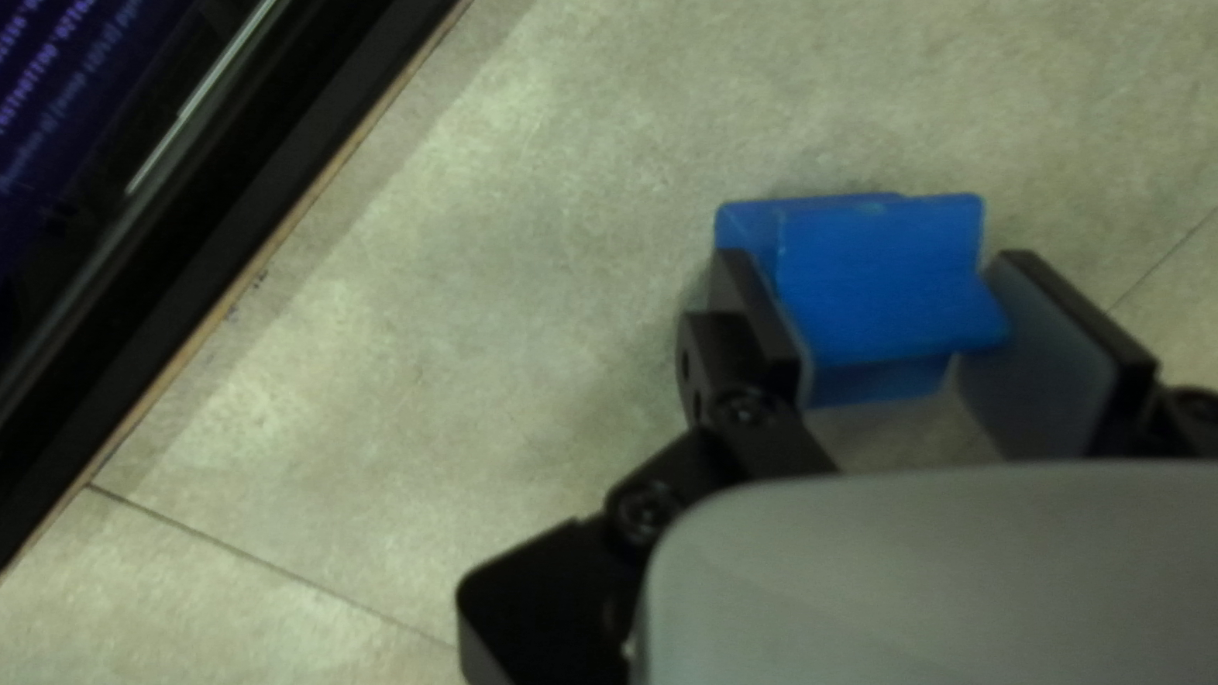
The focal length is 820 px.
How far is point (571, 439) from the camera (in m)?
0.183
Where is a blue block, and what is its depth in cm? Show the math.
Location: (867, 256)
Edges: (853, 196), (874, 400)
Apparent size = √((874 − 853)² + (400 − 196)²) = 205 px
Physical size ≈ 3.8 cm
Distance = focal length × physical size / apparent size = 820 × 3.8 / 205 = 15.2 cm
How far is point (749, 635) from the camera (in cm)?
6.8
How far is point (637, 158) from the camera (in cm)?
15.9
